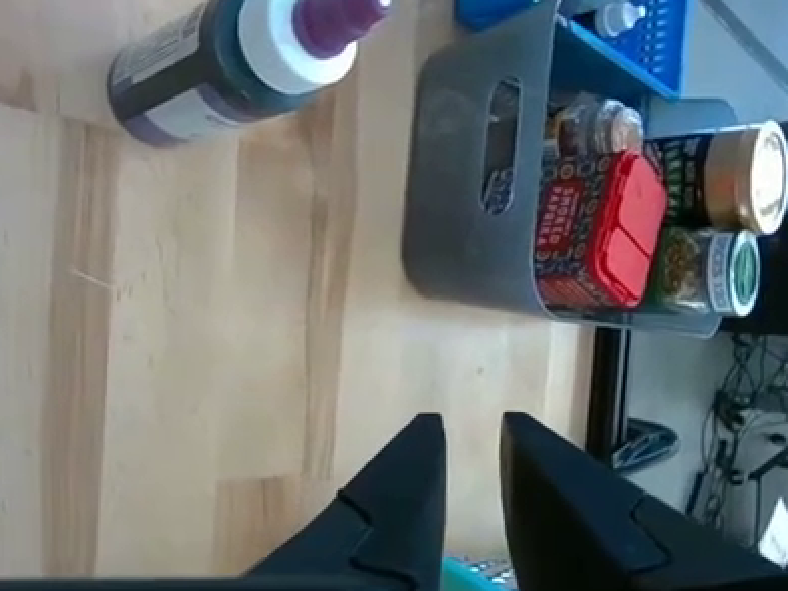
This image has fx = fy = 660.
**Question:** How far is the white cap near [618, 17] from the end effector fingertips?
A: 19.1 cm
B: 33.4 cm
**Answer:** B: 33.4 cm

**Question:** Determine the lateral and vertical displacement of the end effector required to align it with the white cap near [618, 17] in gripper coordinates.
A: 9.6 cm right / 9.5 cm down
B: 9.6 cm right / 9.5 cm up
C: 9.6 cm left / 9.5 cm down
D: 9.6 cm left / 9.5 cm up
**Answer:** B: 9.6 cm right / 9.5 cm up

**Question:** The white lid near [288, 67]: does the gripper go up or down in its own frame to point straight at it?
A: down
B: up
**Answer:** B: up

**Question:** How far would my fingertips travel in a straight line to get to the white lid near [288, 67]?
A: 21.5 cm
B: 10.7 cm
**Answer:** B: 10.7 cm

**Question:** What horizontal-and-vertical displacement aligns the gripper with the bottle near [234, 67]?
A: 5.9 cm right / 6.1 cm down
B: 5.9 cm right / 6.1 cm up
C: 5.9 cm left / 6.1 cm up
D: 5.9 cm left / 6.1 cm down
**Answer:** C: 5.9 cm left / 6.1 cm up

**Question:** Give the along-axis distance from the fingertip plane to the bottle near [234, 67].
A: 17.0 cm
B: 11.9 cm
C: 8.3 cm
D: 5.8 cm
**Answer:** C: 8.3 cm

